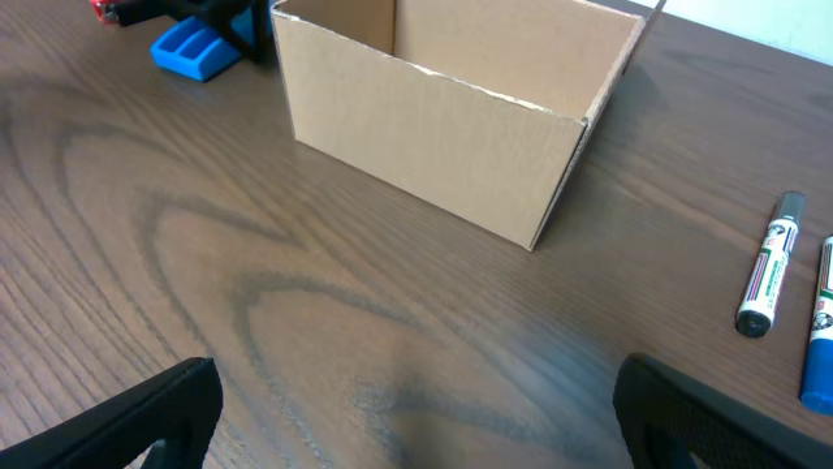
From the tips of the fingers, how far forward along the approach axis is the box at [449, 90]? 0.154 metres
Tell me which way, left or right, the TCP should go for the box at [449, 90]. Right
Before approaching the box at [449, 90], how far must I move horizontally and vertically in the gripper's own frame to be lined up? Right 0.018 metres / up 0.048 metres
